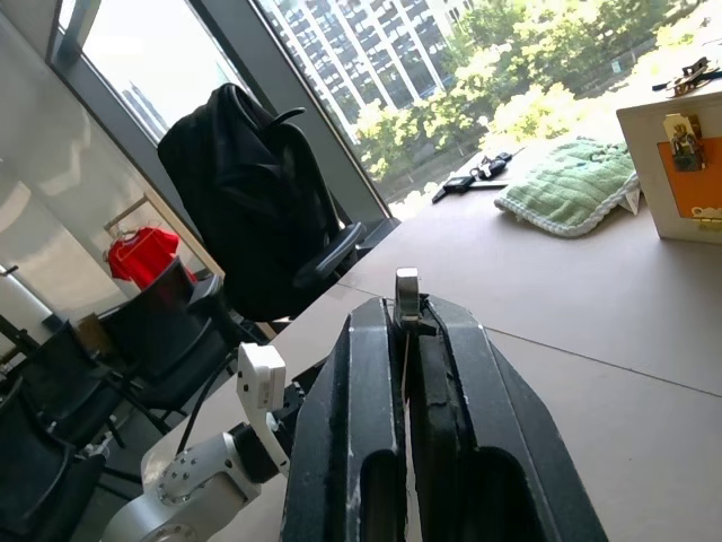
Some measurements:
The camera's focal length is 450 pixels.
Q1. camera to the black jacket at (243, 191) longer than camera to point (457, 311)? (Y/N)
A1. Y

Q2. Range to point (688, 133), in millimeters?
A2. It's about 310 millimeters away.

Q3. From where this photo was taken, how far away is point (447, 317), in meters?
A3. The depth is 0.084 meters.

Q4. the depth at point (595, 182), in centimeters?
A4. Roughly 46.8 centimeters from the viewpoint.

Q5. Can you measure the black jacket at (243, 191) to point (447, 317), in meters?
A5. Around 0.885 meters, point to point.

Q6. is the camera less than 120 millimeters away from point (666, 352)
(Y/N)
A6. N

